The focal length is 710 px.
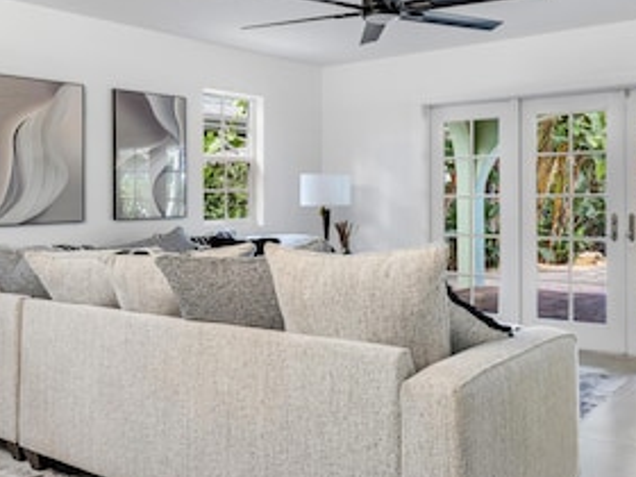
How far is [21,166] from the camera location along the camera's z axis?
4.41 metres

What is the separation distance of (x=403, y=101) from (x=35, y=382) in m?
3.96

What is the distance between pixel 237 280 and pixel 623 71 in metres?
3.61

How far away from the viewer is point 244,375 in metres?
2.40

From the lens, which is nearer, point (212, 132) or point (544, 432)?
point (544, 432)

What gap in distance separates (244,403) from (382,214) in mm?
4105

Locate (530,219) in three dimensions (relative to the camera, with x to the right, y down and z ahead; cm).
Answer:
(169, -16, 553)

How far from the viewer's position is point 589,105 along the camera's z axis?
5128 millimetres

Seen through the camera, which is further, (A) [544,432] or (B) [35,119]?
(B) [35,119]

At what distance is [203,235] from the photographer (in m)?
5.51

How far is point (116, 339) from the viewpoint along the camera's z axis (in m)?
2.80

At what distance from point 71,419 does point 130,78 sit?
9.04ft

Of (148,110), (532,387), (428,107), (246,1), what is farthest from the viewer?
(428,107)

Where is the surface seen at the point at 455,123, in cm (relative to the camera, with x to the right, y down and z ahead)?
(118, -98, 594)

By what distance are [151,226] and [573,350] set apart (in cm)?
334

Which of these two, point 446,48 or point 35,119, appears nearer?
point 35,119

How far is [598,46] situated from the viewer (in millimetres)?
4957

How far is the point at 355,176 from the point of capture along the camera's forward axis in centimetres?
651

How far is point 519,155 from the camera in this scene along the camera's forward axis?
5544 millimetres

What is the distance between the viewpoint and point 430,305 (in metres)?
2.16

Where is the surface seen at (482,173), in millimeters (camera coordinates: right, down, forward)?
(1378, -545, 5813)

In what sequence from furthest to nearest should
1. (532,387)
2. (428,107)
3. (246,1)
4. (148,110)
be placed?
(428,107) → (148,110) → (246,1) → (532,387)

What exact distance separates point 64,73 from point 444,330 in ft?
11.3
